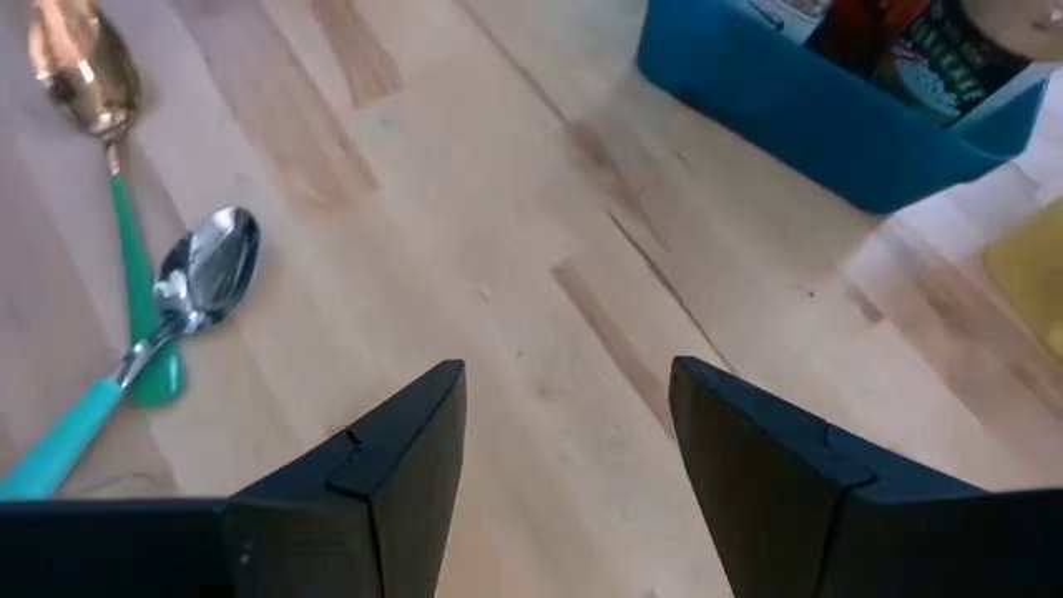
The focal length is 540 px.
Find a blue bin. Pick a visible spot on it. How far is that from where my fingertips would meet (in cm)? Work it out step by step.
Where the fingertips would meet: pixel (583, 388), depth ≈ 10.9 cm
Blue bin: pixel (748, 77), depth ≈ 26.6 cm
Forward = object depth − fingertip depth = 26.6 − 10.9 = 15.7 cm
Right of the fingertips ≈ 9.7 cm
Down from the fingertips ≈ -12.7 cm
Distance = √(forward² + right² + down²) = √(15.7² + 9.7² + (-12.7)²) = 22.4 cm
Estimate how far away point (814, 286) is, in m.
0.273
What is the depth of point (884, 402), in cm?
25.5
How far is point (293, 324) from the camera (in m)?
0.238
